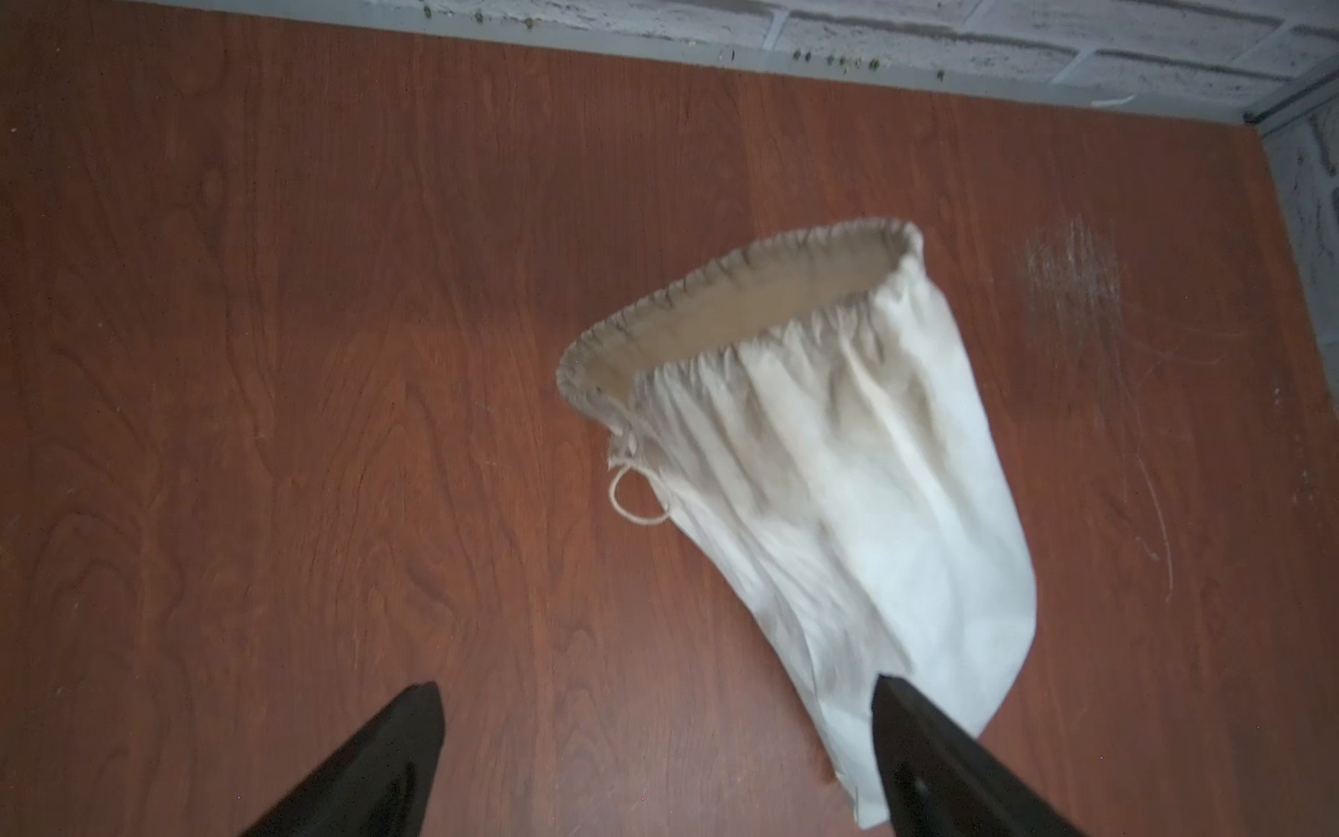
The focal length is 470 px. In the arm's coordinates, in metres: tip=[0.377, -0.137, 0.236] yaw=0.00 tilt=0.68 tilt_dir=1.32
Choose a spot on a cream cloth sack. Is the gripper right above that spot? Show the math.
Cream cloth sack: at (778, 385)
Going straight down, the gripper lands at: (595, 581)
Error right in the picture: about 0.043 m
Error up in the picture: about 0.071 m
Picture right, in the arm's axes = (cos(yaw), sin(yaw)) = (cos(0.00), sin(0.00)) = (1.000, 0.000)
Picture up, in the arm's axes = (-sin(yaw), cos(yaw)) = (0.000, 1.000)
Move = error right * picture right + error up * picture up = 0.043 * (1.000, 0.000) + 0.071 * (0.000, 1.000) = (0.043, 0.071) m
New position = tip + move = (0.377, -0.137) + (0.043, 0.071) = (0.420, -0.066) m
Length of the move = sqrt(0.043^2 + 0.071^2) = 0.083 m
Lined up (within 0.02 m)? 0.083 >= 0.02, so no
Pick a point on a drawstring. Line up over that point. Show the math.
Drawstring: at (644, 521)
Going straight down, the gripper lands at: (595, 581)
Error right in the picture: about 0.032 m
Error up in the picture: about 0.035 m
Picture right, in the arm's axes = (cos(yaw), sin(yaw)) = (cos(0.00), sin(0.00)) = (1.000, 0.000)
Picture up, in the arm's axes = (-sin(yaw), cos(yaw)) = (0.000, 1.000)
Move = error right * picture right + error up * picture up = 0.032 * (1.000, 0.000) + 0.035 * (0.000, 1.000) = (0.032, 0.035) m
New position = tip + move = (0.377, -0.137) + (0.032, 0.035) = (0.409, -0.102) m
Length of the move = sqrt(0.032^2 + 0.035^2) = 0.047 m
Lined up before moving (within 0.02 m)? 0.047 >= 0.02, so no
